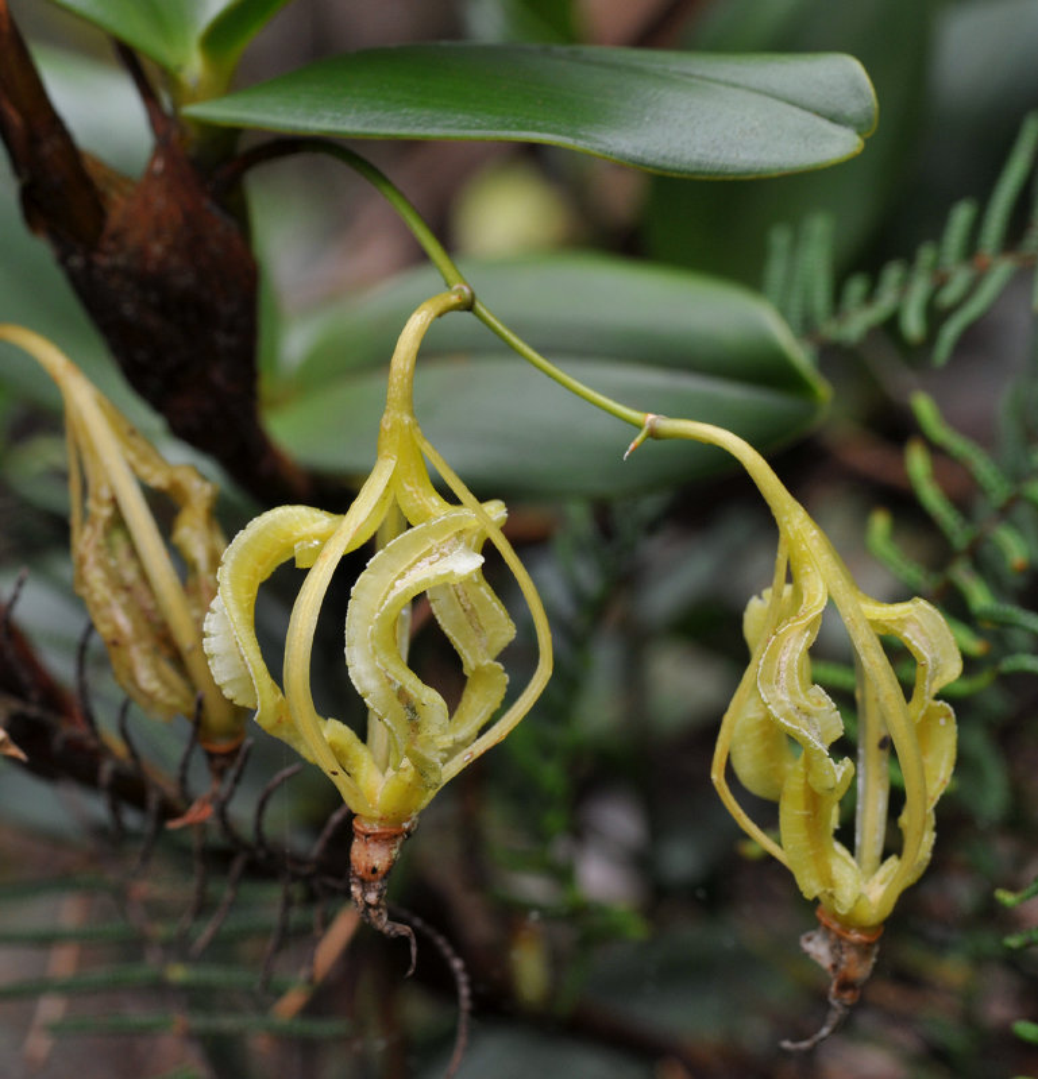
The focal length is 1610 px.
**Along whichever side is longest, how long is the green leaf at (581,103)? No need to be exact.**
3 inches

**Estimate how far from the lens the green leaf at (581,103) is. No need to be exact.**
7 inches

